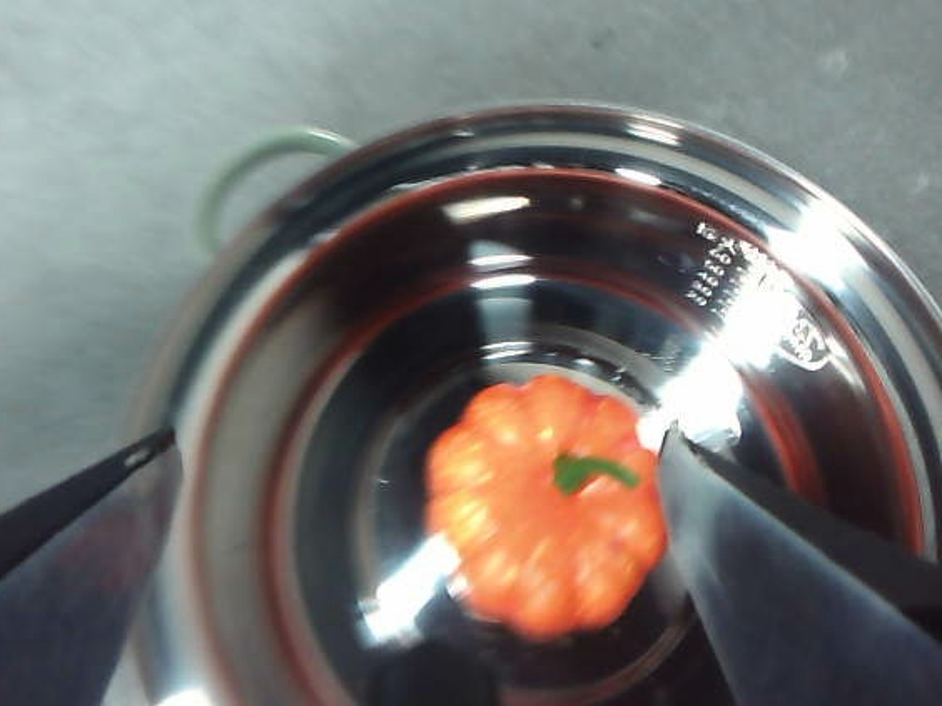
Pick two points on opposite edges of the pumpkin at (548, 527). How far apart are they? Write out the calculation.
True size: about 7.5 cm
Endpoints: (518, 386), (571, 631)
Apparent size = sqrt((571 - 518)^2 + (631 - 386)^2) = 251 px
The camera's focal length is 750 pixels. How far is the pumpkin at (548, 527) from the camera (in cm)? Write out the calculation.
Depth = focal length * true size / apparent size = 750 * 7.5 / 251 = 22.4 cm
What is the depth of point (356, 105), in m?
0.419
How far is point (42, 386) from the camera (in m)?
0.374
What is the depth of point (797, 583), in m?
0.093
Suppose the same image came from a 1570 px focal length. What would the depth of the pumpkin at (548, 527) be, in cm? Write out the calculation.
Depth = focal length * true size / apparent size = 1570 * 7.5 / 251 = 46.9 cm
